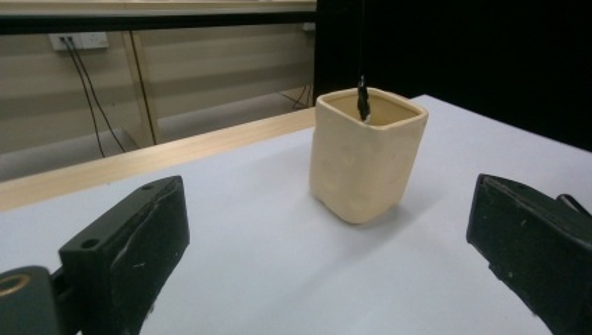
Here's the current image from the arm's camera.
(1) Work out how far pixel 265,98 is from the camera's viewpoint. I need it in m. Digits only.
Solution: 1.95
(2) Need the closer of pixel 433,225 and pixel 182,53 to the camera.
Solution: pixel 433,225
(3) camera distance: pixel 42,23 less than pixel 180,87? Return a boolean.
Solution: True
